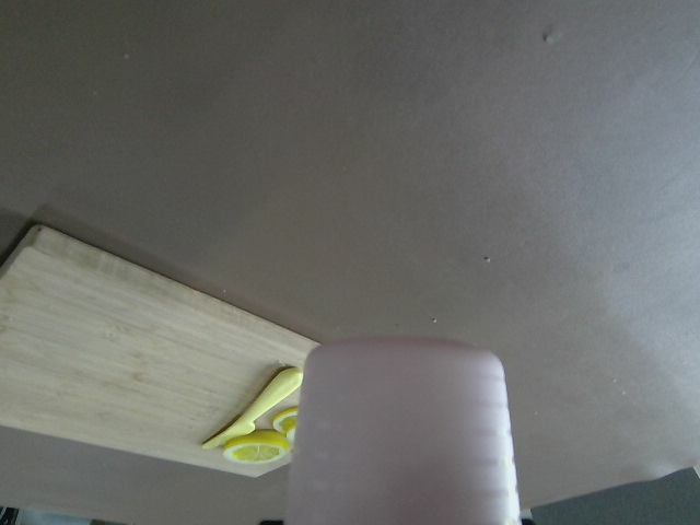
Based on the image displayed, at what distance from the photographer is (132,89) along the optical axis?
213mm

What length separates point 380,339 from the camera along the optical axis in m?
0.171

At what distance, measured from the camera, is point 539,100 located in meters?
0.234

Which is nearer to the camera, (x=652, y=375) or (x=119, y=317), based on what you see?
(x=119, y=317)

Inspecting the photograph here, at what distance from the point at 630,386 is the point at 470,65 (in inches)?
16.53

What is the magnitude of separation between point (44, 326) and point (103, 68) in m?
0.183

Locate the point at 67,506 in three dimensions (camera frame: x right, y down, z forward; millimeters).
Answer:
(-363, 314, 643)

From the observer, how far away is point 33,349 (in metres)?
0.331

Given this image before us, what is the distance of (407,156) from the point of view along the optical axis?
9.99 inches

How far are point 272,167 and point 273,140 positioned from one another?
0.016 meters

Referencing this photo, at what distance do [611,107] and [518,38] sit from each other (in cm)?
6.5

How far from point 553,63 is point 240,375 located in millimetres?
293

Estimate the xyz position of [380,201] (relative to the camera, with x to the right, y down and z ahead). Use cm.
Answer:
(1.6, -3.2, 27.6)

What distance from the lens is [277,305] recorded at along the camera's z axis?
0.344 m

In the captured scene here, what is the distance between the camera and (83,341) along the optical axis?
32.8 cm

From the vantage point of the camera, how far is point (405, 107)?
0.232 meters

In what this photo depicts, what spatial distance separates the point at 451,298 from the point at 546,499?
2.145 feet

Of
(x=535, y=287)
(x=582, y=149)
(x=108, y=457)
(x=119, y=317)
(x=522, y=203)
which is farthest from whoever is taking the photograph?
(x=108, y=457)

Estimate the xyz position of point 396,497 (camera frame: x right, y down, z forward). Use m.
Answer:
(0.012, 0.065, 0.140)

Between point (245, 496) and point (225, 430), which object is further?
point (245, 496)

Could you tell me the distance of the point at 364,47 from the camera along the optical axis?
208 millimetres

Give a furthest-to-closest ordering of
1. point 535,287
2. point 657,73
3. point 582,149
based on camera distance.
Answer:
point 535,287 → point 582,149 → point 657,73

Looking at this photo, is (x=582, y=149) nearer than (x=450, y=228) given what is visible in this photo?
Yes
